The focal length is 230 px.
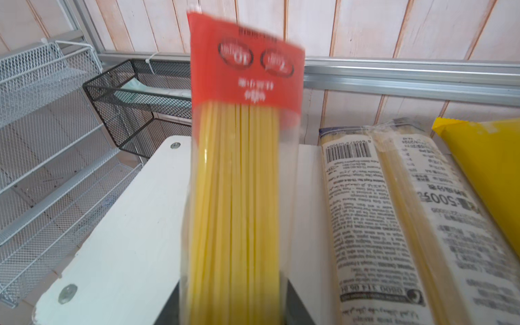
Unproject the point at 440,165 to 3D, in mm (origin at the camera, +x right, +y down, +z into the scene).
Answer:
(123, 1, 178)

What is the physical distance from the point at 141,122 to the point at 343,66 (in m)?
0.401

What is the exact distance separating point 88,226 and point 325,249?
19.69 inches

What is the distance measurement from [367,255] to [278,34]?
0.307m

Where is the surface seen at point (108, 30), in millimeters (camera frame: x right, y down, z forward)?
(-325, -266, 443)

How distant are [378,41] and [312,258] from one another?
27.3 centimetres

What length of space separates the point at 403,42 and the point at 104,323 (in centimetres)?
38.9

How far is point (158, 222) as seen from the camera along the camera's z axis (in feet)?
0.600

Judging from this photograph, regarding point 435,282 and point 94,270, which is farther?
point 94,270

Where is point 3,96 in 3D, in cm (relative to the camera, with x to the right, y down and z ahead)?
(-38.7, -9.3, 28.9)

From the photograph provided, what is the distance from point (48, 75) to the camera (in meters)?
0.328

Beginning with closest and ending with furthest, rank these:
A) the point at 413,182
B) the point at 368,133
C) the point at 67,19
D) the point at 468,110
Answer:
the point at 413,182 → the point at 368,133 → the point at 468,110 → the point at 67,19

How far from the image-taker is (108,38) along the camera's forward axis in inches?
17.91

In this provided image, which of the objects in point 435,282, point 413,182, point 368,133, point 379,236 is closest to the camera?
point 435,282

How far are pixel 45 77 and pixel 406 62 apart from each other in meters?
0.517

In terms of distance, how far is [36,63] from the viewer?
36.1 cm

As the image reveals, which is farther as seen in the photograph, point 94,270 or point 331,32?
point 331,32

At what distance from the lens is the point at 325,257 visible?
0.159m

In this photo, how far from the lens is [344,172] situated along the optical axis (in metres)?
0.181

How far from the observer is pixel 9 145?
371mm

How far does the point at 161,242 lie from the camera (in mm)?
170

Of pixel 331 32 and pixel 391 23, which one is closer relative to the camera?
pixel 391 23

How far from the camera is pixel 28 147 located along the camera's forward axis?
400 mm
